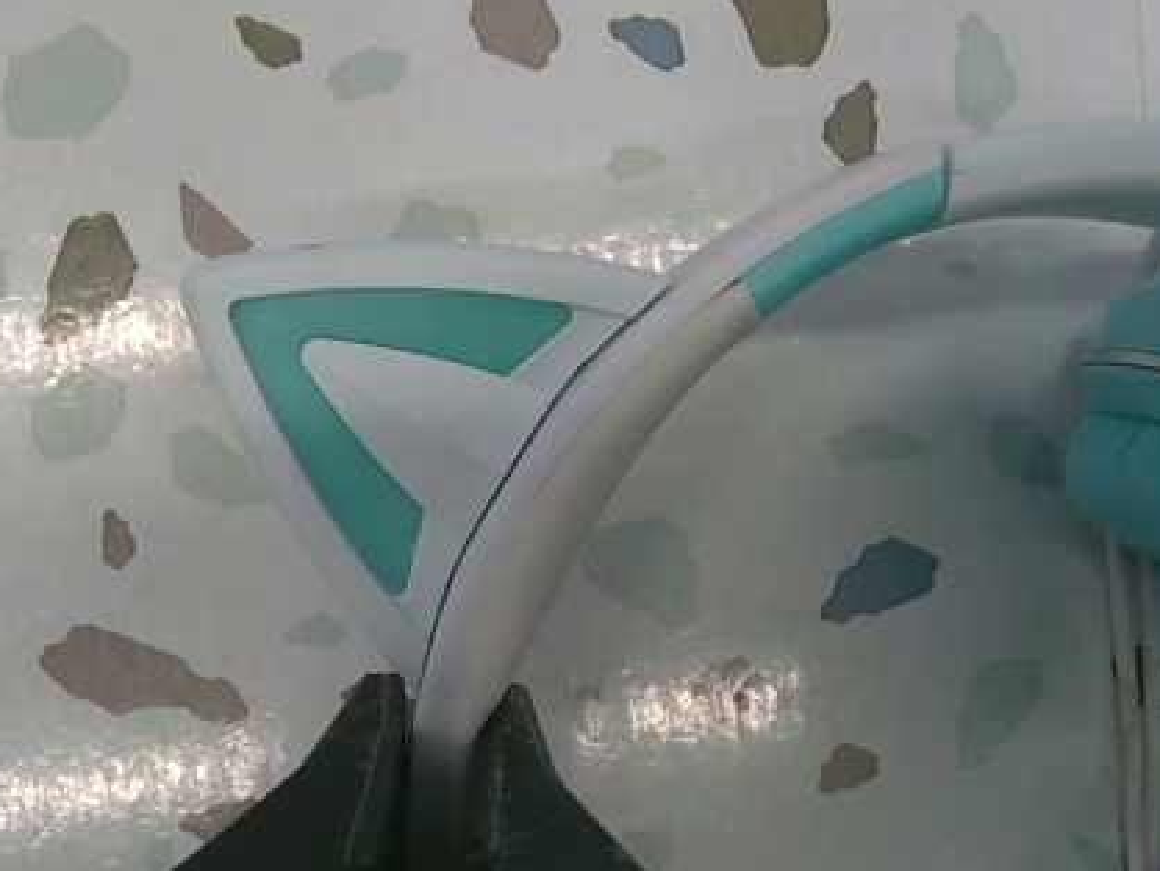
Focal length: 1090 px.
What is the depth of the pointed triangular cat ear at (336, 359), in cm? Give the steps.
True span: about 3.9 cm
Edge pixels: (193, 273), (508, 464)
Span in the image = sqrt((508 - 193)^2 + (464 - 273)^2) = 368 px
Distance from the camera = focal length * true span / span in the image = 1090 * 3.9 / 368 = 11.6 cm
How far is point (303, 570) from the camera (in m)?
0.164
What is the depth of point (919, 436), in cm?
16.8
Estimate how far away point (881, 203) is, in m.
0.110
